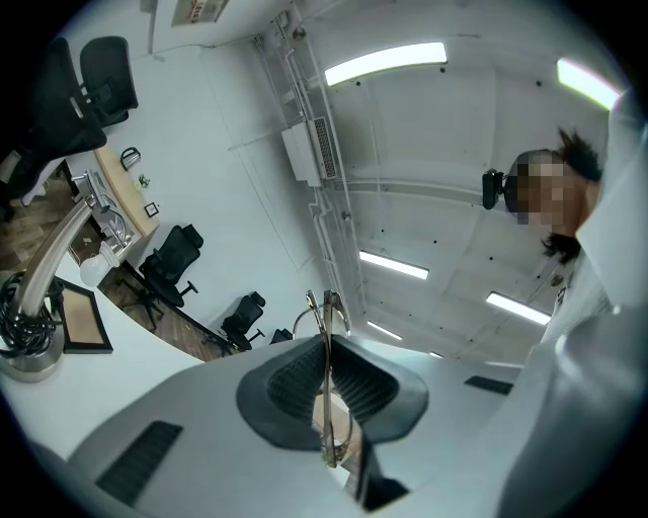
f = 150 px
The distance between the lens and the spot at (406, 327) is 4.87 m.
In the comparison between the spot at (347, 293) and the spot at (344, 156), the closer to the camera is the spot at (344, 156).
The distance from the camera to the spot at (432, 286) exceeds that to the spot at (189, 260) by 1.52 m.
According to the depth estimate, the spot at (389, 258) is 2.35 m from the camera.
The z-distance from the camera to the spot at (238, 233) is 2.15 m.
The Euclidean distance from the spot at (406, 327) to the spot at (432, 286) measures 2.60 m.
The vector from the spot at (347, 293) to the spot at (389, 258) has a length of 2.82 m.
